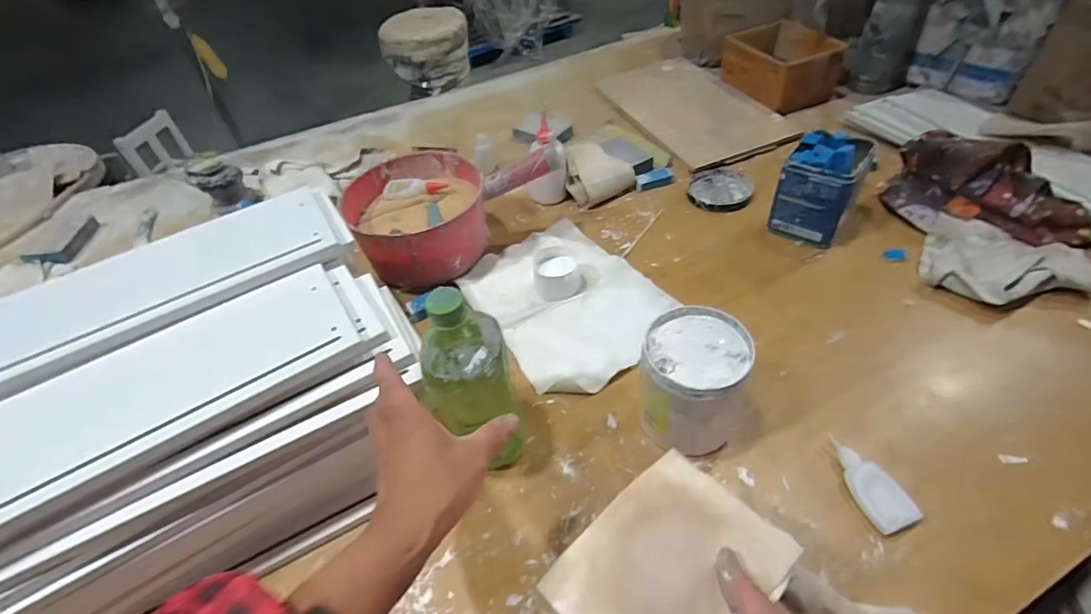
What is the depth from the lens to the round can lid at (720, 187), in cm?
78.3
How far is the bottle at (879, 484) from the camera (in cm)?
45.2
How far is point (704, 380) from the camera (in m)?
0.442
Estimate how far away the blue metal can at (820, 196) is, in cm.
66.5
